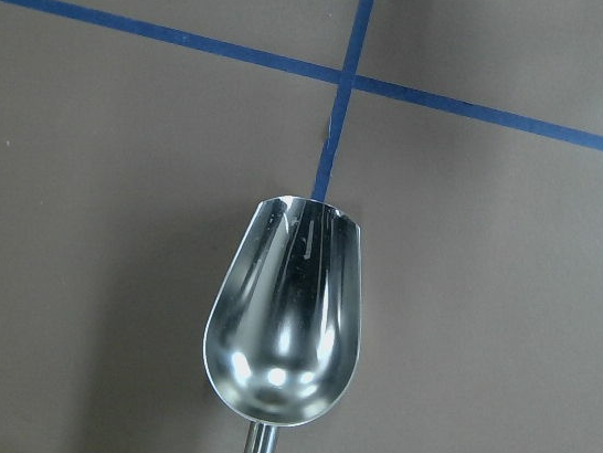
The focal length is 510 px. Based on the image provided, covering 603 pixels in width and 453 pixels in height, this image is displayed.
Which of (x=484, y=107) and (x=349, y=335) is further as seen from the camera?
(x=484, y=107)

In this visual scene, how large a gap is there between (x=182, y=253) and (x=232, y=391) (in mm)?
103

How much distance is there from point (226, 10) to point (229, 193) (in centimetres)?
13.0

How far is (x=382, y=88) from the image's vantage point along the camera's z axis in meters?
0.365

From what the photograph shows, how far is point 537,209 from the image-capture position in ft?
1.186

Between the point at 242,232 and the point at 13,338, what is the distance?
0.174 metres

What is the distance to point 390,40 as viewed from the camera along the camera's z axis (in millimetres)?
367

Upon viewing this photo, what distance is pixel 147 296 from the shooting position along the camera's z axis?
359mm

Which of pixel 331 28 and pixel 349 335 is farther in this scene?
pixel 331 28

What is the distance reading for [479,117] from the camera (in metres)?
0.364

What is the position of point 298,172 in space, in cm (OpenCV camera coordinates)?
(-0.2, -3.8, 36.3)

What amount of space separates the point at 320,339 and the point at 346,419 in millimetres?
71

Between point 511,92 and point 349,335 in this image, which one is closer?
point 349,335

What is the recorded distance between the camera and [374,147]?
1.193 ft

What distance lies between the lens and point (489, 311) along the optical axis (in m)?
0.359

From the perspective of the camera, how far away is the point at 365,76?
0.366m

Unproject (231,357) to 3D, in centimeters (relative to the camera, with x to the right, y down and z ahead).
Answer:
(-4.4, 8.2, 32.1)

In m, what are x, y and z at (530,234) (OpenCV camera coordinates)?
(0.164, 0.006, 0.361)

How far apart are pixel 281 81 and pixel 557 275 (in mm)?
241

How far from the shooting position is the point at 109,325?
0.358 meters

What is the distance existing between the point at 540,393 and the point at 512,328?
5.0 cm
